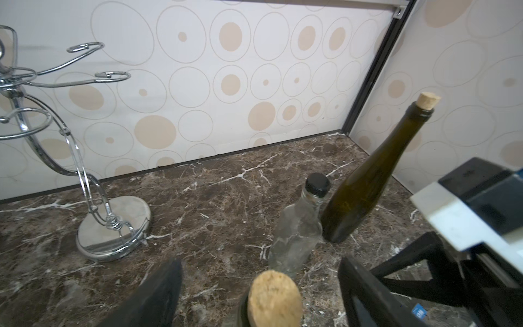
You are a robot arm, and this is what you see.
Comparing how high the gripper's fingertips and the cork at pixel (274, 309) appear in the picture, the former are higher.
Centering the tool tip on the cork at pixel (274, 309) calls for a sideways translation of 0.6cm right.
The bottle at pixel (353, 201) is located 32.1cm from the end effector's fingertips.
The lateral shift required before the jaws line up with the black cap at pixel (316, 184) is 6.7cm right.
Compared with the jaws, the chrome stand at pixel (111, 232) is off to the left.
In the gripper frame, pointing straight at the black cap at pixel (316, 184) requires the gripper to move down.
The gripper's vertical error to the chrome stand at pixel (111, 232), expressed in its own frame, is 21.8cm down.
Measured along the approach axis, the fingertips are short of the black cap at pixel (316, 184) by 11.8cm.
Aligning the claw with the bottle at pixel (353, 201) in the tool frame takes 18.4cm right and 13.7cm down.
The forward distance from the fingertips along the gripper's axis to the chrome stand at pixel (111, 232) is 22.9cm.
